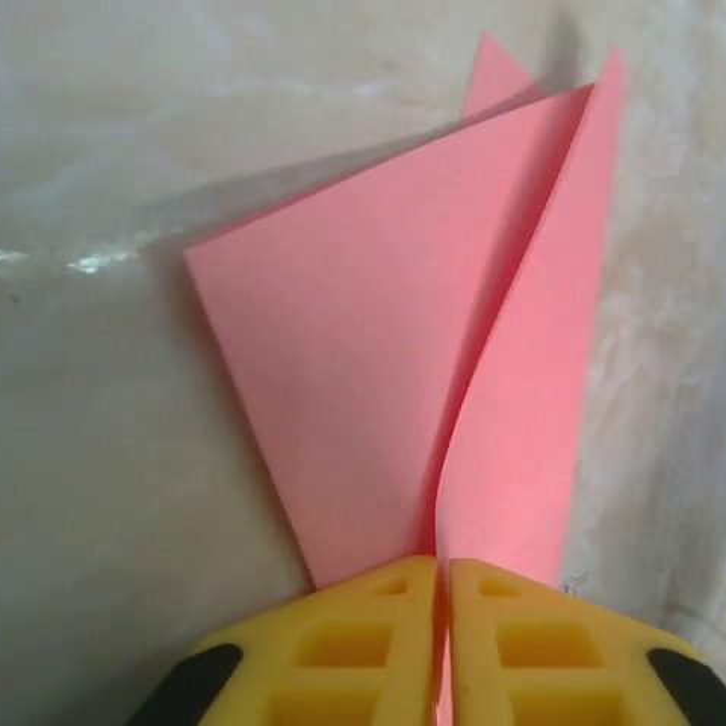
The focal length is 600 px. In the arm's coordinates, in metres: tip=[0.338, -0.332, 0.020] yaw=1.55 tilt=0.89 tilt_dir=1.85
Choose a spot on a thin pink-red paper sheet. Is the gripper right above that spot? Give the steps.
Thin pink-red paper sheet: pixel (400, 316)
Going straight down, the gripper lands at: (416, 571)
Offset right in the picture ≈ -0.006 m
Offset up in the picture ≈ 0.043 m
Picture right, in the arm's axes = (cos(yaw), sin(yaw)) = (cos(1.55), sin(1.55)) = (0.021, 1.000)
Picture up, in the arm's axes = (-sin(yaw), cos(yaw)) = (-1.000, 0.021)
Move = offset right * picture right + offset up * picture up = -0.006 * (0.021, 1.000) + 0.043 * (-1.000, 0.021) = (-0.043, -0.005) m
Goal = tip + move = (0.338, -0.332) + (-0.043, -0.005) = (0.295, -0.337) m
Length of the move = sqrt((-0.043)^2 + (-0.005)^2) = 0.043 m
Lined up (within 0.02 m)? 0.043 >= 0.02, so no
